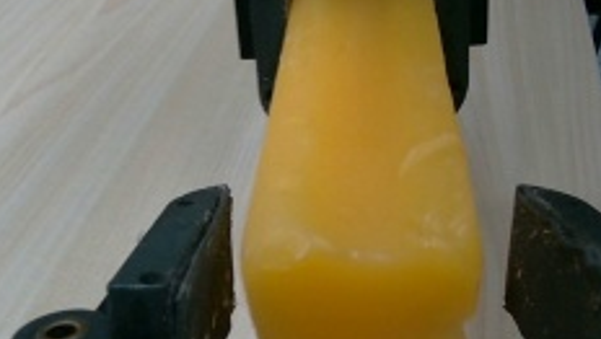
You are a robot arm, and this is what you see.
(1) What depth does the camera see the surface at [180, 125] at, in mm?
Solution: 248
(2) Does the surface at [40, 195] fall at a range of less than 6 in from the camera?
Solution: no
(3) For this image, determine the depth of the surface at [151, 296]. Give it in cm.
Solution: 6.8
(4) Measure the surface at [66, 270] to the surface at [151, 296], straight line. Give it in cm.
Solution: 14.2
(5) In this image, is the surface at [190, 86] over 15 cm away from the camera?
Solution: yes
